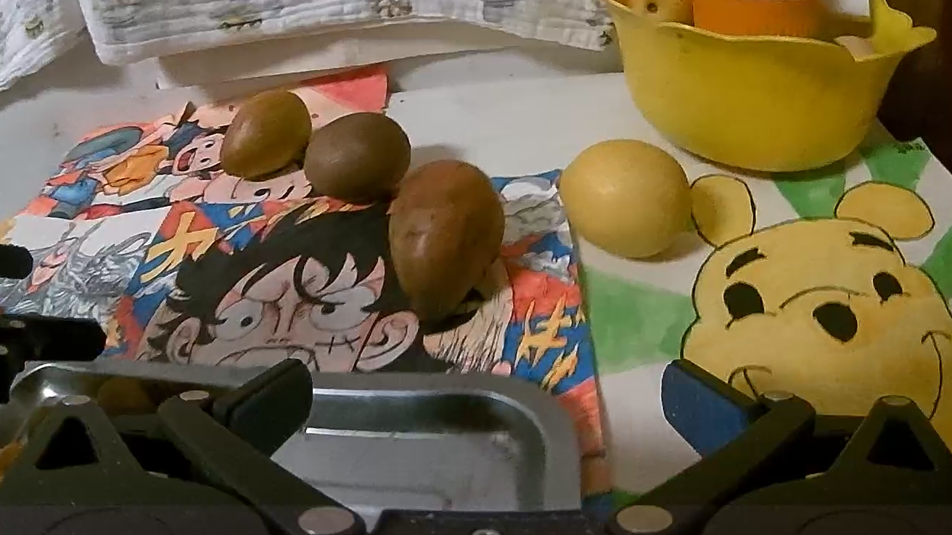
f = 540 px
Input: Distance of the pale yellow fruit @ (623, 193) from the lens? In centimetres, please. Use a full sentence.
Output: Measured from the camera, the pale yellow fruit @ (623, 193) is 23.4 cm away.
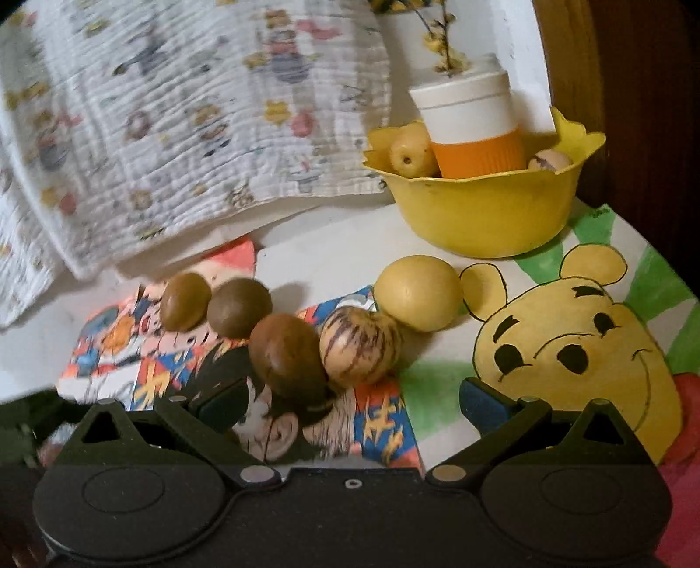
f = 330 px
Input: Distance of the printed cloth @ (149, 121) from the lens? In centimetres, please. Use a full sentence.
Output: Measured from the camera, the printed cloth @ (149, 121) is 26.5 cm away.
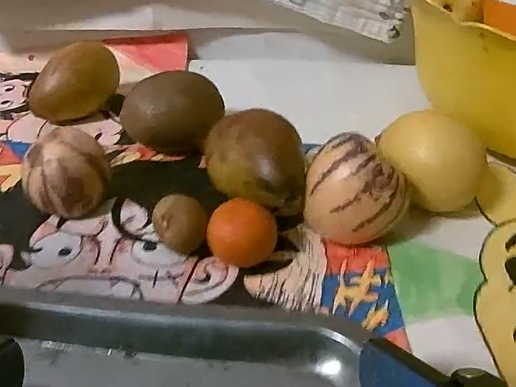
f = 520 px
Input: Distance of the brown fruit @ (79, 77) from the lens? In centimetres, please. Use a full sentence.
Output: Measured from the camera, the brown fruit @ (79, 77) is 35.4 cm away.
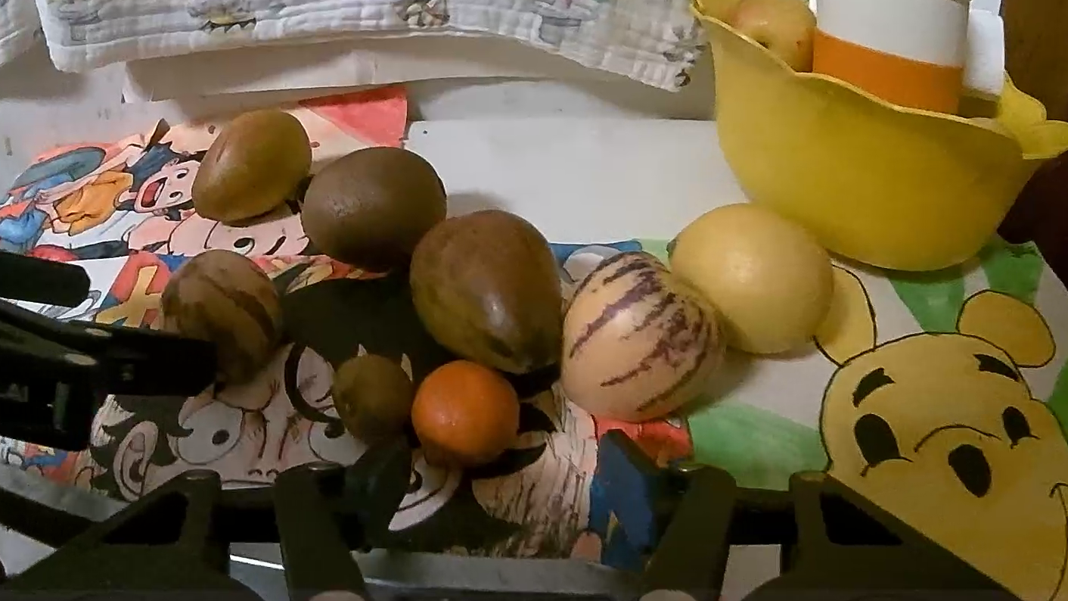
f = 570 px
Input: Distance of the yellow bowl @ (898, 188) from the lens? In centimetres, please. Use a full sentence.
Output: Measured from the camera, the yellow bowl @ (898, 188) is 18.2 cm away.
